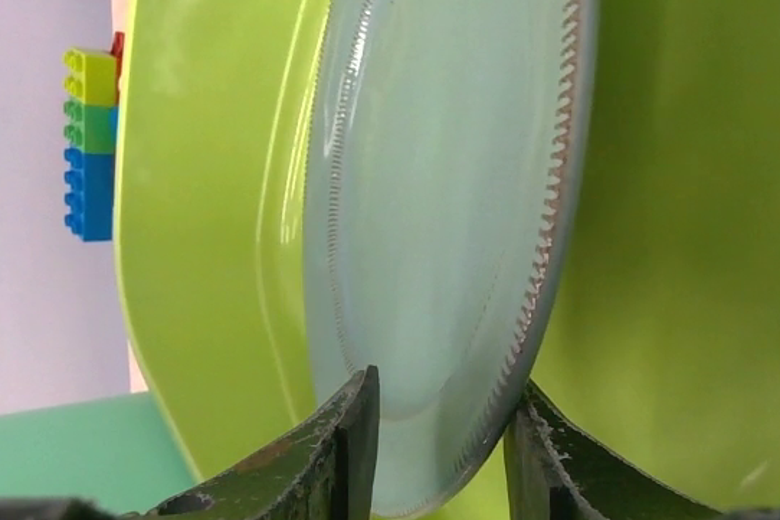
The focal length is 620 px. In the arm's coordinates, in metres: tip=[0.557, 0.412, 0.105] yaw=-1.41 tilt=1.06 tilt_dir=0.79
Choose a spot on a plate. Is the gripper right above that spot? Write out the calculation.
Plate: pixel (454, 75)
Going straight down, the gripper lands at: (457, 377)
Offset right in the picture ≈ -0.027 m
Offset up in the picture ≈ 0.081 m
Picture right, in the arm's axes = (cos(yaw), sin(yaw)) = (cos(-1.41), sin(-1.41)) = (0.160, -0.987)
Picture up, in the arm's axes = (-sin(yaw), cos(yaw)) = (0.987, 0.160)
Move = offset right × picture right + offset up × picture up = -0.027 × (0.160, -0.987) + 0.081 × (0.987, 0.160) = (0.076, 0.040) m
New position = tip + move = (0.557, 0.412) + (0.076, 0.040) = (0.633, 0.452) m
Distance to move = √(0.076² + 0.040²) = 0.086 m
Lined up (within 0.02 m)? 0.086 ≥ 0.02, so no
